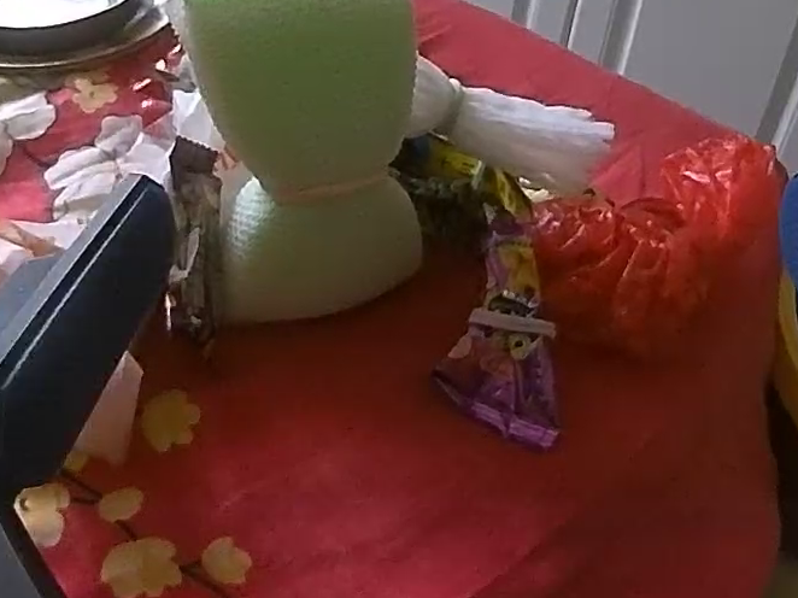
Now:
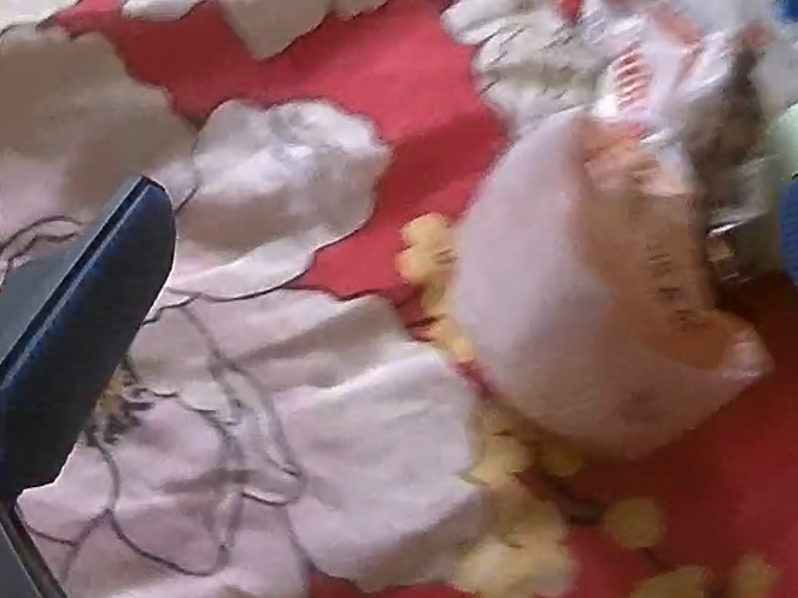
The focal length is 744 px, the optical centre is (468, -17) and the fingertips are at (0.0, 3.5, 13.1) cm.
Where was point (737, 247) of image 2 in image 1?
[182, 299]
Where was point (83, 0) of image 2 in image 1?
out of view
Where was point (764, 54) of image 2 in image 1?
[219, 154]
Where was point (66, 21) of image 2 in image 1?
out of view
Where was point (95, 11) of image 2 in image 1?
out of view
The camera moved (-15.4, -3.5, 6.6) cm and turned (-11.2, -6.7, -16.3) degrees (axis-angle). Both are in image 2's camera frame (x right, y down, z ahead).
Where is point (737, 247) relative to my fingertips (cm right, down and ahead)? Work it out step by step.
In image 1: (182, 299)
Lens distortion: too large to triangulate
Depth by eye ≈ 17.4 cm
Right of the camera ≈ 6.9 cm
Down from the camera ≈ 6.8 cm
Offset = (right, down, depth) − fingertips = (6.9, 6.8, 17.4) − (0.0, 3.5, 13.1) = (6.9, 3.3, 4.3) cm
Is that point where the fingertips would close? no
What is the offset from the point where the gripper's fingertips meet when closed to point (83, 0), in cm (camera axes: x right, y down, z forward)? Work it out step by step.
In image 1: out of view, so can't triangulate
Depth by eye ≈ 18.1 cm
Right of the camera ≈ -10.4 cm
Down from the camera ≈ 0.5 cm
Offset = (right, down, depth) − fingertips = (-10.4, 0.5, 18.1) − (0.0, 3.5, 13.1) = (-10.4, -3.0, 5.0) cm
Is that point where the fingertips would close? no
